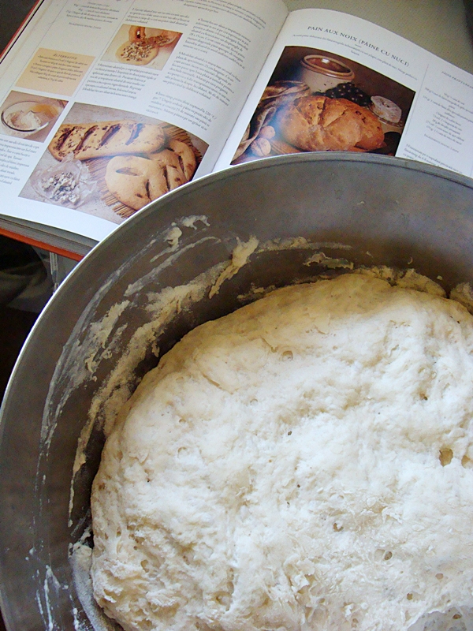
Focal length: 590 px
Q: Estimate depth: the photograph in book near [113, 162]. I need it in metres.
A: Roughly 0.411 metres.
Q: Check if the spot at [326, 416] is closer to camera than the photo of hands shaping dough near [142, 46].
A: Yes.
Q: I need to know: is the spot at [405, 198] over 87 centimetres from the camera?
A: No.
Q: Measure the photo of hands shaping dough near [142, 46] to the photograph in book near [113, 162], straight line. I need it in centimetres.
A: Roughly 10.0 centimetres.
